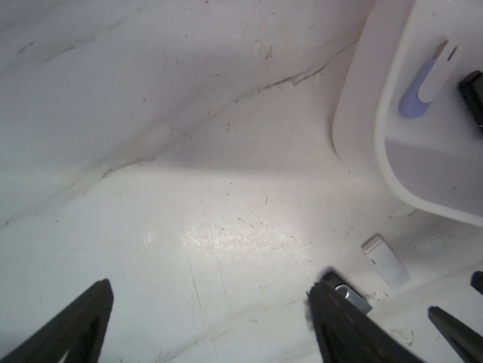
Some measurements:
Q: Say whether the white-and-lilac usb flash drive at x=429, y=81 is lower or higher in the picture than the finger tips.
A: higher
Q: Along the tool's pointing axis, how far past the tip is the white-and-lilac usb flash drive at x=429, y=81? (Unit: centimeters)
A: 11.5 centimeters
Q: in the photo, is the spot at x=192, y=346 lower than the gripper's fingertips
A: yes
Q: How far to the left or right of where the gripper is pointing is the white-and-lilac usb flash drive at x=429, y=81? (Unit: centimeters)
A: right 17.1 centimeters
